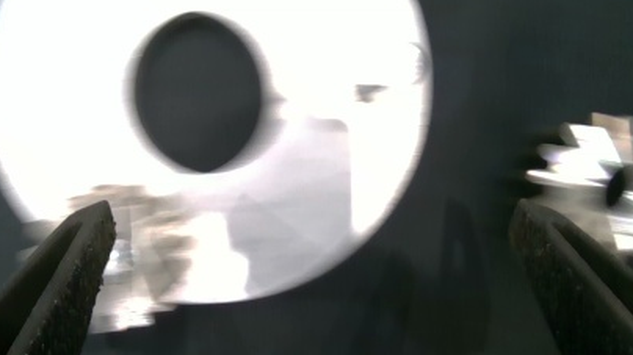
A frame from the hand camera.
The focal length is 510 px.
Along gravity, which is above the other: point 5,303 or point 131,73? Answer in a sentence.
Point 5,303 is higher.

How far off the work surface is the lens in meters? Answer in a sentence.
It's 0.170 metres up.

